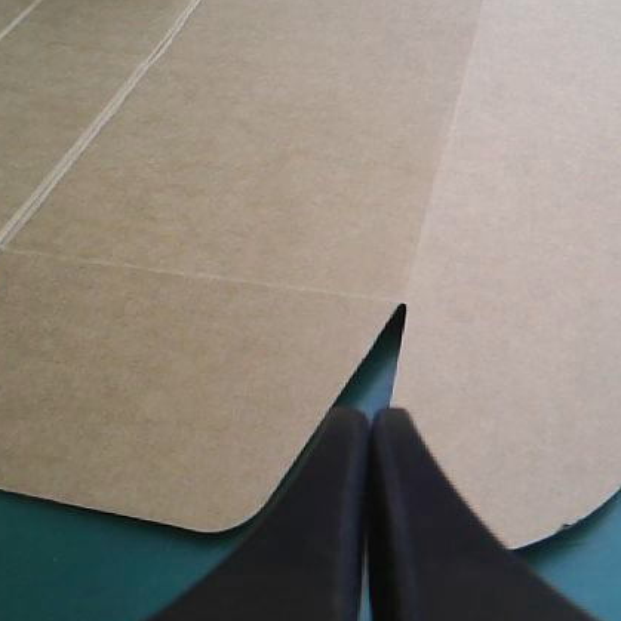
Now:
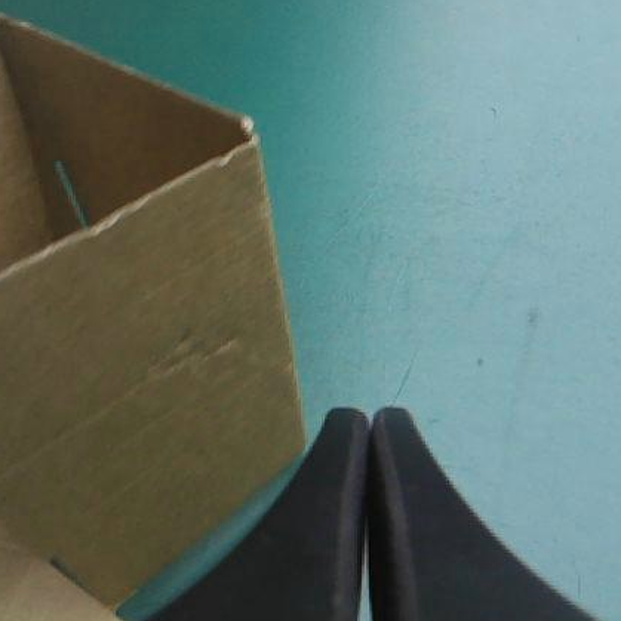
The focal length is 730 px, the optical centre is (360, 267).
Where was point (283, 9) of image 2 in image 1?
out of view
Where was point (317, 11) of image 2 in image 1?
out of view
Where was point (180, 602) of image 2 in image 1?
on the gripper
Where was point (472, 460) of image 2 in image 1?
[521, 230]
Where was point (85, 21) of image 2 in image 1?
out of view
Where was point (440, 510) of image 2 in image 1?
on the gripper
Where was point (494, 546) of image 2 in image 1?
on the gripper
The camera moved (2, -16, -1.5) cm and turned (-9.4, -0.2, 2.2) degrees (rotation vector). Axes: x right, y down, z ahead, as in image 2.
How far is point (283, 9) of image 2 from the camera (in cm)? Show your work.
Match in image 1: out of view, so can't triangulate
Depth ~ 51.5 cm
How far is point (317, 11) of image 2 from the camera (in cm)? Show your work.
Match in image 1: out of view, so can't triangulate
Depth ~ 51.3 cm
